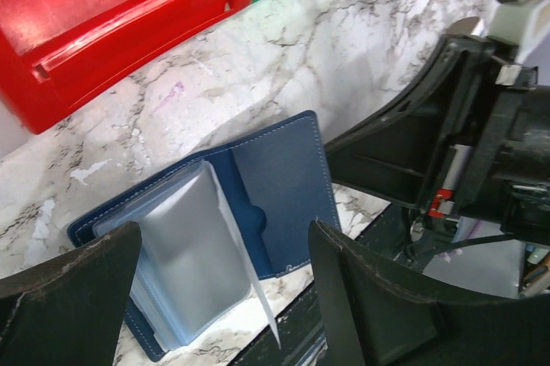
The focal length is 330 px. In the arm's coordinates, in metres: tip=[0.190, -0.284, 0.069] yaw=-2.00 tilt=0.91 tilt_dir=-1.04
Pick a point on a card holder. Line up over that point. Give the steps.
Card holder: pixel (263, 171)
Where the gripper would land: (185, 212)
Error right in the image ≈ 0.053 m
Error up in the image ≈ 0.018 m
Image right, in the arm's axes = (cos(yaw), sin(yaw)) = (cos(-2.00), sin(-2.00)) = (-0.416, -0.909)
Image up, in the arm's axes = (-sin(yaw), cos(yaw)) = (0.909, -0.416)
Move = error right × image right + error up × image up = 0.053 × (-0.416, -0.909) + 0.018 × (0.909, -0.416) = (-0.006, -0.056) m
Target = tip + move = (0.190, -0.284) + (-0.006, -0.056) = (0.184, -0.340) m
Length of the move = √((-0.006)² + (-0.056)²) = 0.056 m
Lined up before the move (within 0.02 m)? 0.056 ≥ 0.02, so no
